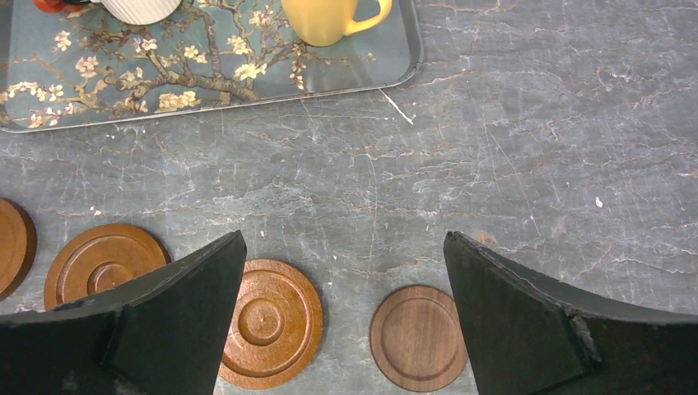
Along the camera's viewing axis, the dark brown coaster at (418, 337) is 31.3 centimeters out.
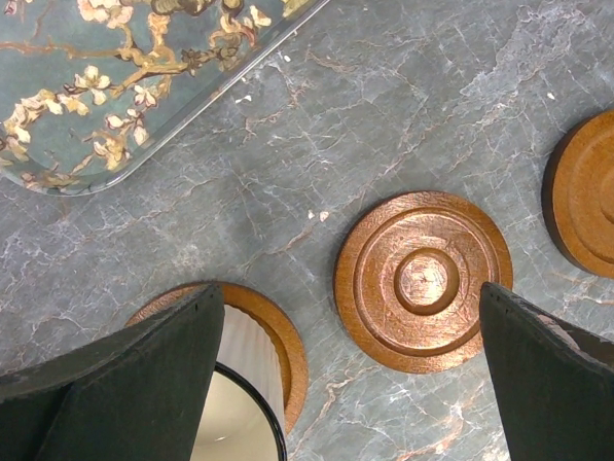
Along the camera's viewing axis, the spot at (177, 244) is 25.8 centimeters out.
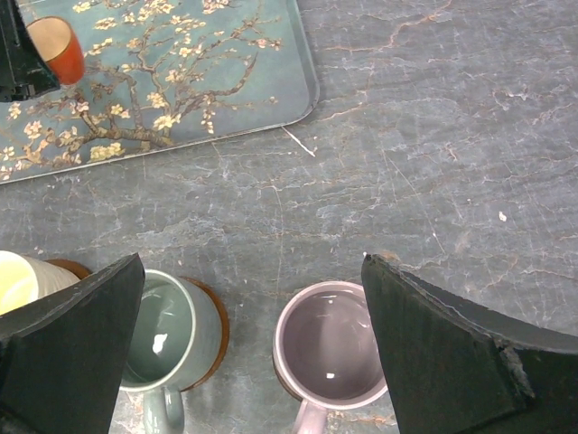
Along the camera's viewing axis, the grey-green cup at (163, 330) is 37.8 centimeters out.
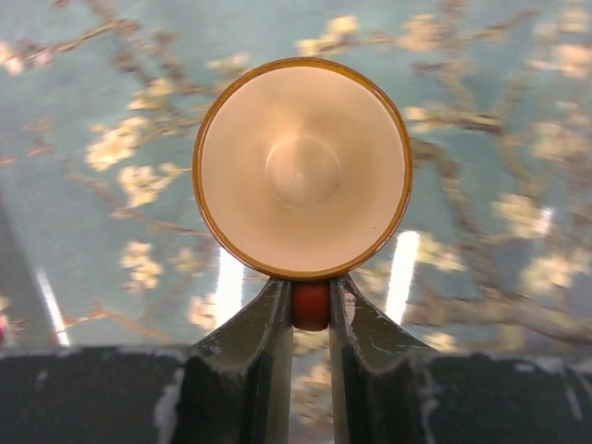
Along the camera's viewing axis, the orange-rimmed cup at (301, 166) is 11.7 centimeters out.
